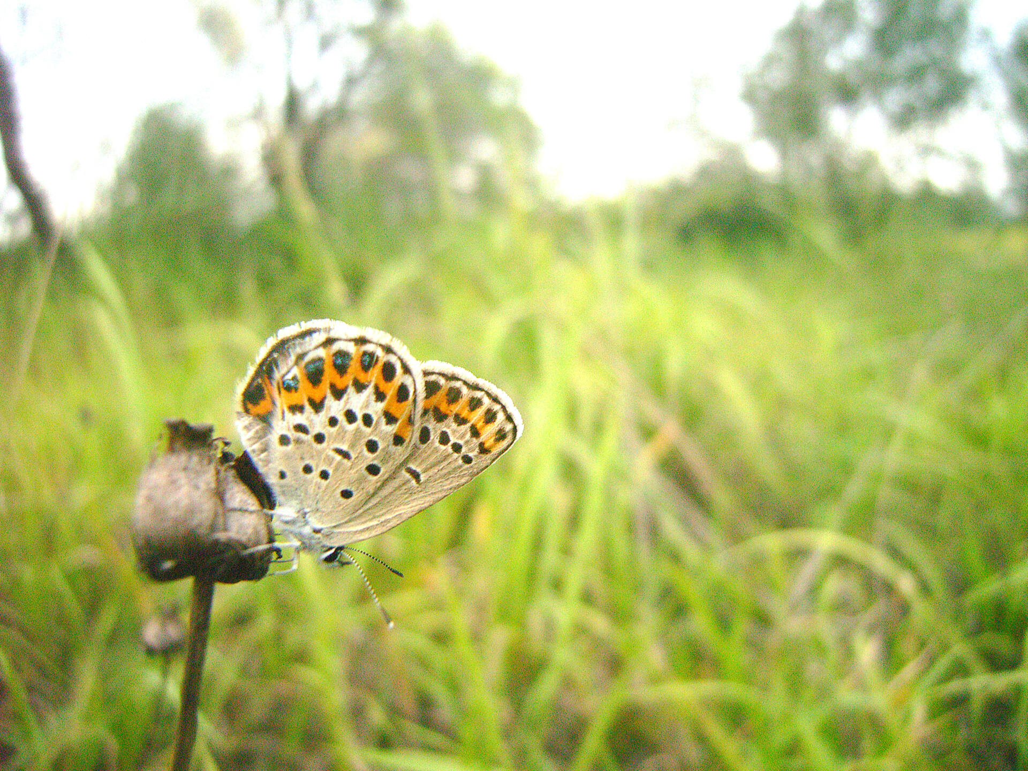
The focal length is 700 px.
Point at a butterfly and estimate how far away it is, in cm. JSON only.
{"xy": [363, 430], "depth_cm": 4.4}
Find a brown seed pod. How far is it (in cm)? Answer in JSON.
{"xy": [201, 512], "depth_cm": 3.4}
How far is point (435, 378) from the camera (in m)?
0.04
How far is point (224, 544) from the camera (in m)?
0.03
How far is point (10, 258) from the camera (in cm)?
5.8
